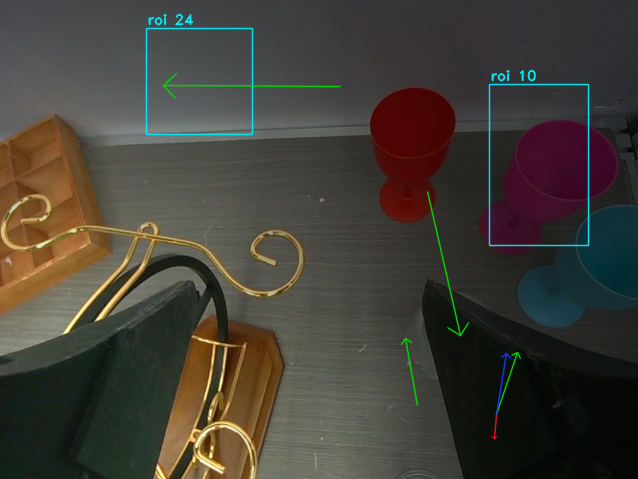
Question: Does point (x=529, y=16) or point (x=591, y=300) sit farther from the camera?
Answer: Farther: point (x=529, y=16)

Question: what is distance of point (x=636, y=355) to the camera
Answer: 42.8 centimetres, roughly.

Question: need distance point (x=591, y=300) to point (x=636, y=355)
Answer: 16.4 centimetres or so.

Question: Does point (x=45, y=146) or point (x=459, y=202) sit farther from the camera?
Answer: Point (x=45, y=146), I'd say.

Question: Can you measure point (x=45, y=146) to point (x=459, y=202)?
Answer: Straight line: 67.3 centimetres.

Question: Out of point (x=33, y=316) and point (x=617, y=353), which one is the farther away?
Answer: point (x=33, y=316)

